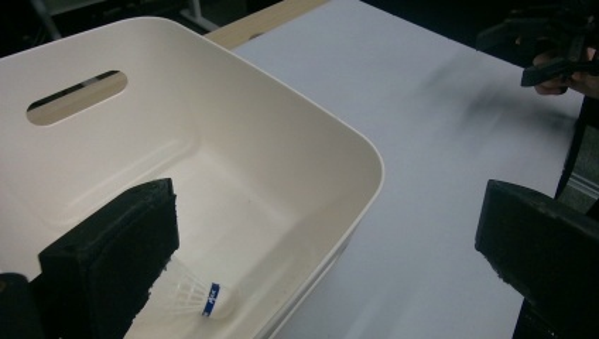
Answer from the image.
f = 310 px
Out of the white shuttlecock at (198, 297) and point (191, 93), the one further from the camera is point (191, 93).
The front-to-back separation from point (291, 164) back to point (359, 122) is 0.17 metres.
Seen from the camera, point (314, 16) lies at a depth of 0.62 metres.
Looking through the camera, point (372, 321) is about 0.27 metres away.
The distance between the camera and point (226, 209) comes out to 0.32 metres.
From the viewpoint of this photo, point (531, 43) is 0.40 metres away.
